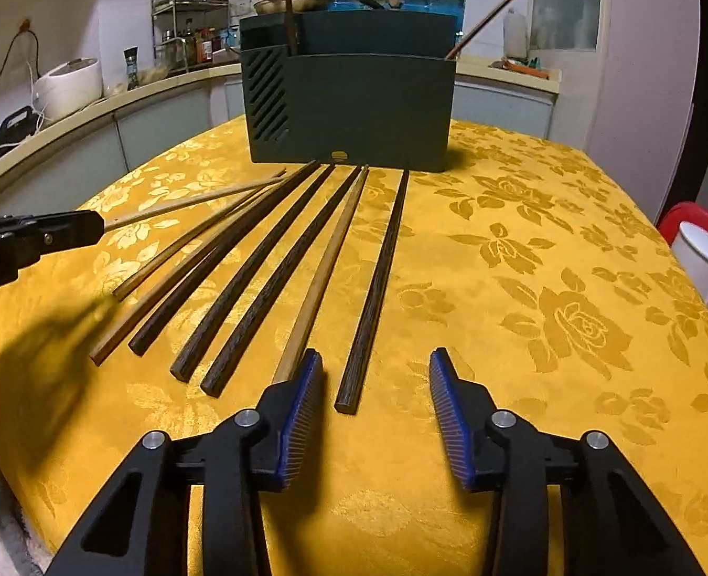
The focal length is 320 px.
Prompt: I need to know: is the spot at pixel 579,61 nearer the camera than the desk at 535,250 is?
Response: no

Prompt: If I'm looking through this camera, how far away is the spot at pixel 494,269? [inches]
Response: 7.1 in

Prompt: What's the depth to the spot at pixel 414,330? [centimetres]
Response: 14.8 cm

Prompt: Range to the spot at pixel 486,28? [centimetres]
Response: 99.3 cm

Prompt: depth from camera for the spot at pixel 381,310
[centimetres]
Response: 15.8 cm

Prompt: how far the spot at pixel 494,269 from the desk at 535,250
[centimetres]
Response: 4.6 cm

